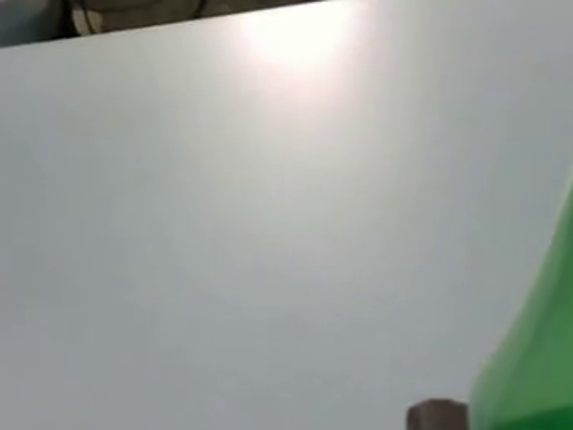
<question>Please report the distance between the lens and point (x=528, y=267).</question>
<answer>0.36 meters</answer>
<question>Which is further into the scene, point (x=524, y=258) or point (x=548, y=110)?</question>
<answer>point (x=548, y=110)</answer>
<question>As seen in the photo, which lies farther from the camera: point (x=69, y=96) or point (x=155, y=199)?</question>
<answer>point (x=69, y=96)</answer>
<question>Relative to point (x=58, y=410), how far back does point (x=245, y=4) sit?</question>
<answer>2.12 meters</answer>
